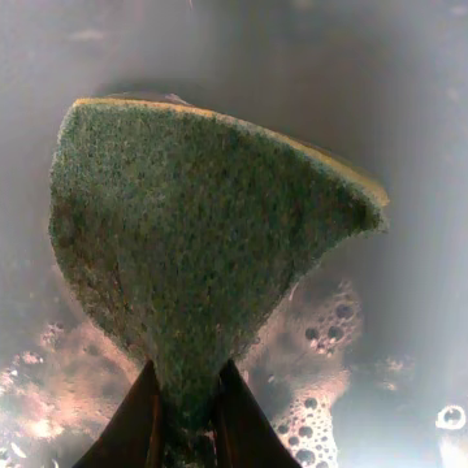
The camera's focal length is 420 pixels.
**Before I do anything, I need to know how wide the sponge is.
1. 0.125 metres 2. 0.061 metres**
2.

